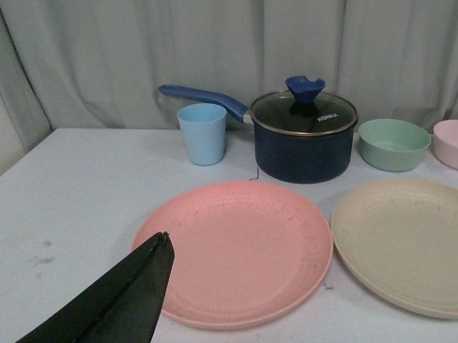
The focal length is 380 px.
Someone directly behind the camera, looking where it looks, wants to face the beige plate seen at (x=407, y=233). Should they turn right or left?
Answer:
right
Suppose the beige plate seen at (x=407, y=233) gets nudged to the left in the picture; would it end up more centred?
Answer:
yes
